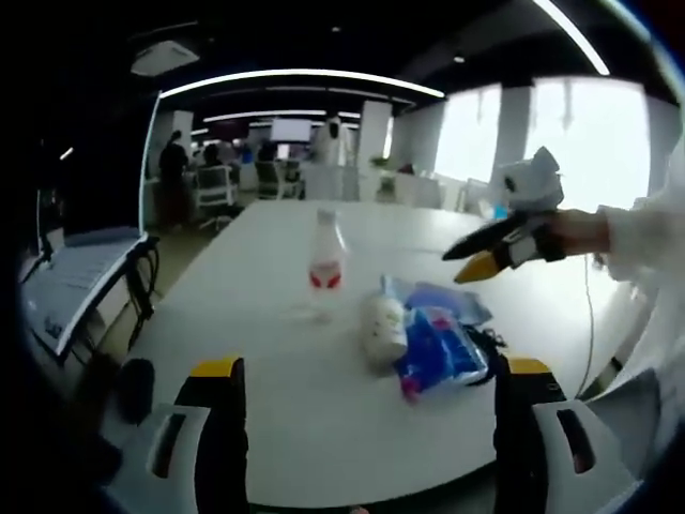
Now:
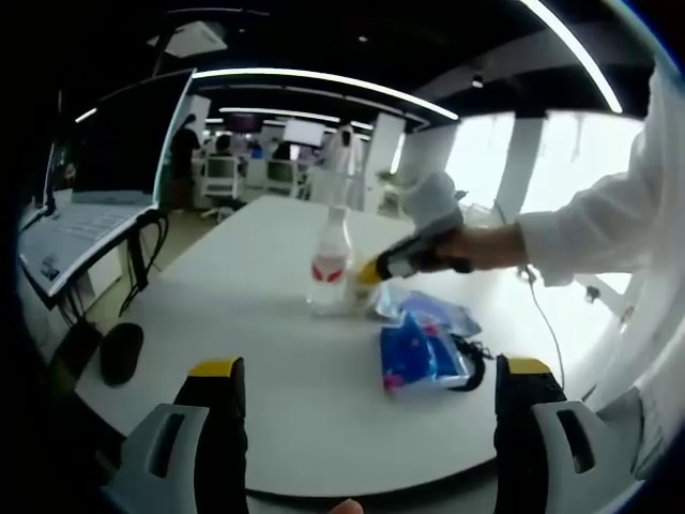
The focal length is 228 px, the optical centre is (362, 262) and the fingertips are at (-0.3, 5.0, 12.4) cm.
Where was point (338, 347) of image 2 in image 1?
[347, 355]
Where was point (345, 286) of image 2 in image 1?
[346, 289]
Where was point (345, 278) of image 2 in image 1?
[345, 282]
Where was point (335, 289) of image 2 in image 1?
[336, 294]
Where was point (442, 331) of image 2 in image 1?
[454, 324]
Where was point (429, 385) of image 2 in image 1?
[447, 385]
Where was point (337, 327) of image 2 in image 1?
[343, 333]
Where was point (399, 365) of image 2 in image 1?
[413, 367]
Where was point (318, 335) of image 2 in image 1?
[324, 344]
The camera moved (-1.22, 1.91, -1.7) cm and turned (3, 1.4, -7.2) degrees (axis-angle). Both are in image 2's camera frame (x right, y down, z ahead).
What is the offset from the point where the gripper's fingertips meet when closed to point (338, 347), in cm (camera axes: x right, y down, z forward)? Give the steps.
Match in image 1: (347, 355)
Lens distortion: too large to triangulate
Depth: about 31.0 cm
Right of the camera: about -3.4 cm
Down from the camera: about 12.2 cm
Offset = (right, down, depth) - fingertips = (-3.4, 12.2, 31.0) - (-0.3, 5.0, 12.4) = (-3.1, 7.2, 18.6) cm
Would the fingertips close on that exact spot? no
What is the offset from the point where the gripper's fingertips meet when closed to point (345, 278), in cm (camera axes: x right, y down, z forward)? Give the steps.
Match in image 1: (345, 282)
Lens distortion: small
With the camera's turn undone = (345, 282) rotated by (-3, -1.4, 7.2) degrees = (336, 291)
Parallax in y = 291 - 278 = 13 px
Pixels from centre = 291 - 262 = 29 px
Depth = (focal length * move down - pixels from centre * move ahead) / parallax = (228 * 1.91 - 29 * (-1.7)) / 13 = (435.48 - (-49.3)) / 13 = 484.78 / 13 = 37.3 cm
Right of the camera = (x - centre x) * depth / focal length = (345 - 362) * 37.3 / 228 = -2.8 cm
Down from the camera = (y - centre y) * depth / focal length = (278 - 262) * 37.3 / 228 = 2.6 cm
Offset = (right, down, depth) - fingertips = (-2.8, 2.6, 37.3) - (-0.3, 5.0, 12.4) = (-2.5, -2.4, 24.9) cm
Would the fingertips close on that exact spot? no
